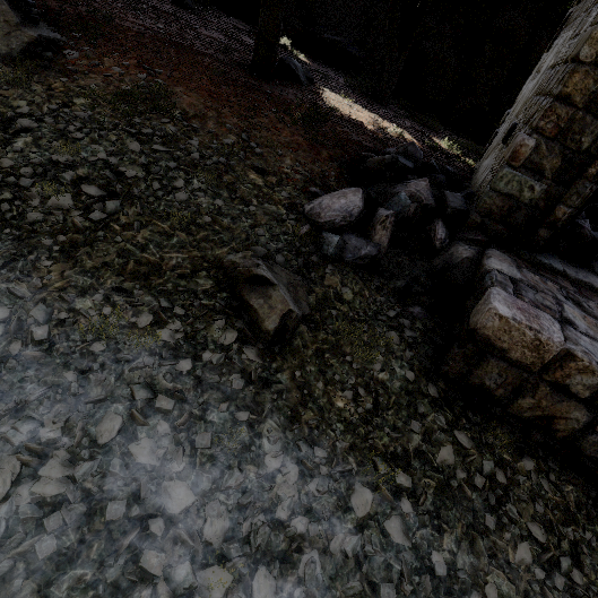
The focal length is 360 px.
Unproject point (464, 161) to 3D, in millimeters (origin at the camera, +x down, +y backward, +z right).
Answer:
(-3908, -10348, 4701)

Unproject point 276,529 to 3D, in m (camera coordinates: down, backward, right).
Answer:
(2.00, -3.05, -0.19)

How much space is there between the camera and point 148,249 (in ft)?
14.9

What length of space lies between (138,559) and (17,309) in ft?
8.53

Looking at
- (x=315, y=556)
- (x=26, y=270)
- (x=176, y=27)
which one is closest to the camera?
(x=315, y=556)

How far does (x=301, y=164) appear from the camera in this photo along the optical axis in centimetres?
671

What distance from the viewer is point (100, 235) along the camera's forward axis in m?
4.41

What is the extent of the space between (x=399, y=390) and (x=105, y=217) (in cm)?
423

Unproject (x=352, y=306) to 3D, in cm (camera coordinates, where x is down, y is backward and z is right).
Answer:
(11, -496, 74)

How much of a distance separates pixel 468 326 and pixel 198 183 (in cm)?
430

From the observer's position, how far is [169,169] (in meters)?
5.55

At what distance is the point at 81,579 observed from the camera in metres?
2.52

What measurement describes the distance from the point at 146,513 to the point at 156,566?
388 mm

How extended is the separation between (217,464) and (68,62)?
7178 millimetres

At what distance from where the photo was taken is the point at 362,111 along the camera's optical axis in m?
10.6

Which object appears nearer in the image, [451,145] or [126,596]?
[126,596]

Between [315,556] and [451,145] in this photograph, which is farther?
[451,145]

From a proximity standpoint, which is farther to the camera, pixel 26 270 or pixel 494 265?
pixel 494 265

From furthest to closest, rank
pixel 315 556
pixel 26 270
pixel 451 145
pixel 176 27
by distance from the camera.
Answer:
pixel 451 145
pixel 176 27
pixel 26 270
pixel 315 556

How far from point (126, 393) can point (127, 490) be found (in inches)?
33.5

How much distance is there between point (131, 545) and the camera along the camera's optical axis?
8.92ft

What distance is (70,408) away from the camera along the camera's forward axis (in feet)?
10.5

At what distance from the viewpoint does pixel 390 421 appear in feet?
13.3
